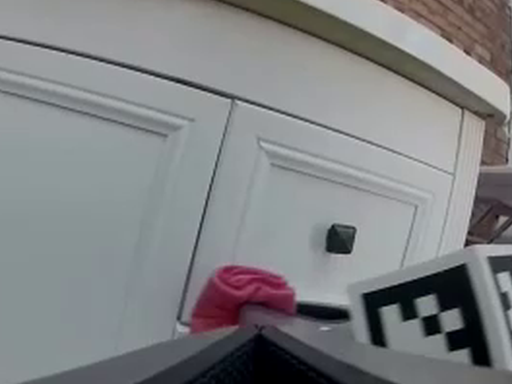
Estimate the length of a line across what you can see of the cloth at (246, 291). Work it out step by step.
Physical size ≈ 7.9 cm
Edge pixels: (194, 302), (287, 284)
Size in pixels = √((287 - 194)² + (302 - 284)²) = 95 px
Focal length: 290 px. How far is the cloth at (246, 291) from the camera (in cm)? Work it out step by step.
Distance = focal length · physical size / size in pixels = 290 · 7.9 / 95 = 24.1 cm
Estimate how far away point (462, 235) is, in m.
0.342
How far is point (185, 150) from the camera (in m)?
0.265
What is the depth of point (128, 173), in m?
0.255
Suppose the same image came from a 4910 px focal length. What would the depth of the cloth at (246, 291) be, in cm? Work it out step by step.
Distance = focal length · physical size / size in pixels = 4910 · 7.9 / 95 = 408.3 cm
